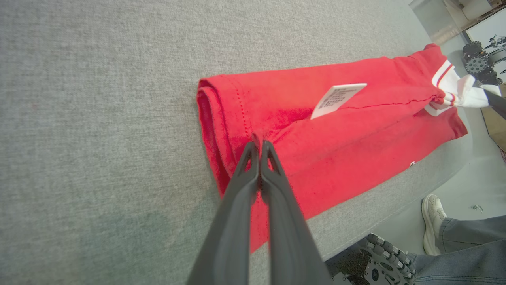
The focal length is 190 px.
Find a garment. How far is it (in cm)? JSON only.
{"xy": [336, 131], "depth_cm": 14.7}
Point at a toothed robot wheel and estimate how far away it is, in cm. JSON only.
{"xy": [379, 261], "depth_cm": 41.6}
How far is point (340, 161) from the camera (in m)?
0.183
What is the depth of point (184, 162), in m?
0.120
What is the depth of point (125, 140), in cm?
10.8
